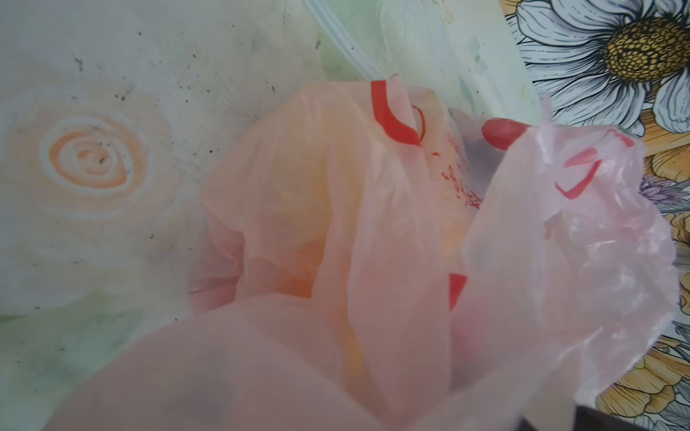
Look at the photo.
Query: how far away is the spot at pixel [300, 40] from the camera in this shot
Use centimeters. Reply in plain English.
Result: The distance between the lens and the spot at pixel [300, 40] is 18.1 cm.
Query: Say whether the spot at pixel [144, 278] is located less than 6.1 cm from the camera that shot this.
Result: no
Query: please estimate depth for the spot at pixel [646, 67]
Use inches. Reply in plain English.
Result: From where the picture was taken, the spot at pixel [646, 67] is about 15.8 in away.
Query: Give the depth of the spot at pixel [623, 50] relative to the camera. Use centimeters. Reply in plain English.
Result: From the lens, the spot at pixel [623, 50] is about 39.4 cm away.
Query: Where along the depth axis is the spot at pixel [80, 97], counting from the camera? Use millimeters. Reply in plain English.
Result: Along the camera's viewing axis, the spot at pixel [80, 97] is 110 mm out.
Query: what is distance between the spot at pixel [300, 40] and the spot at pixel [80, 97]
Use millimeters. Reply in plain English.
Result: Measured in 3D, the distance from the spot at pixel [300, 40] to the spot at pixel [80, 97] is 127 mm.
